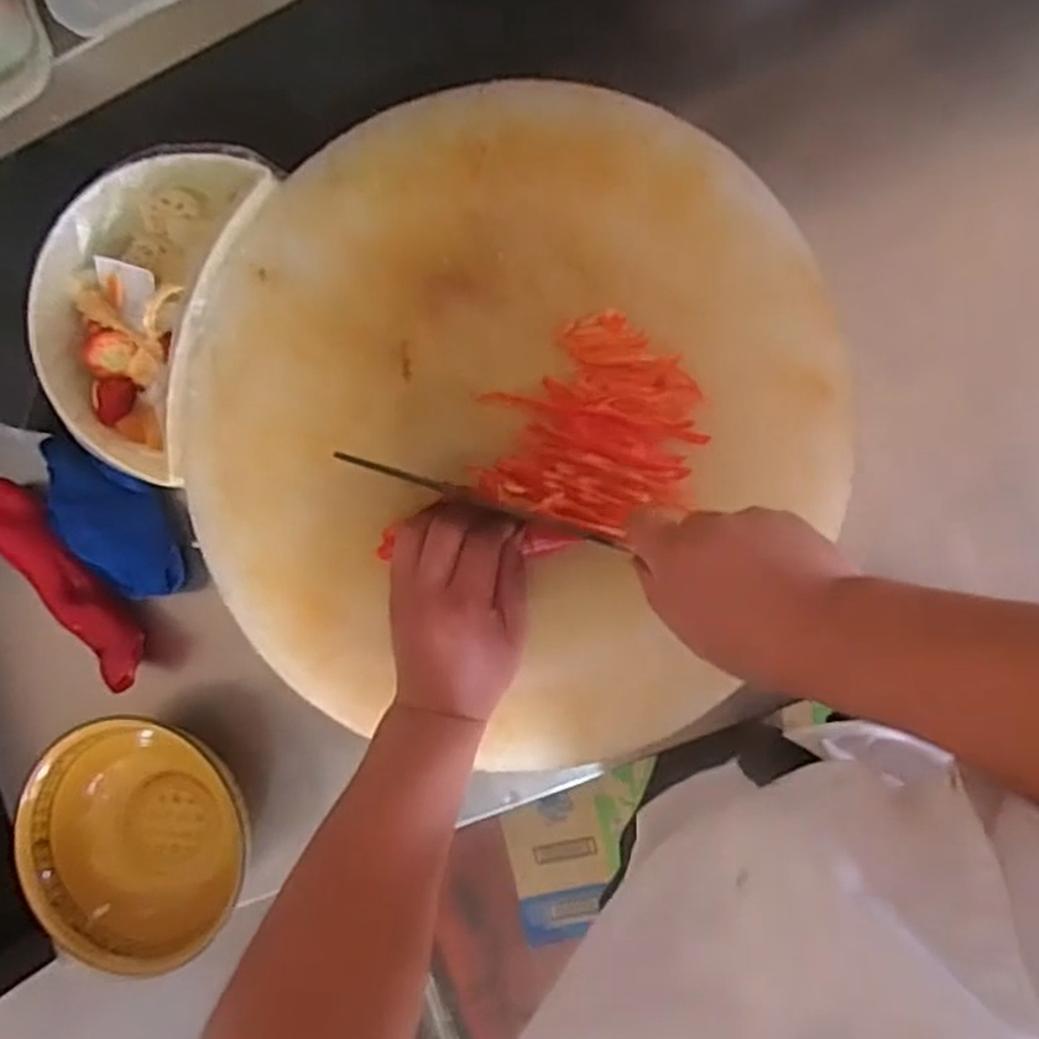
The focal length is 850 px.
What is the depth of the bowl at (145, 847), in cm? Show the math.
Opposite edges: (130, 716), (130, 977)
Real size ≈ 20.2 cm
Apparent size = 977 − 716 = 261 px
Depth = focal length × real size ÷ apparent size = 850 × 20.2 ÷ 261 = 65.8 cm
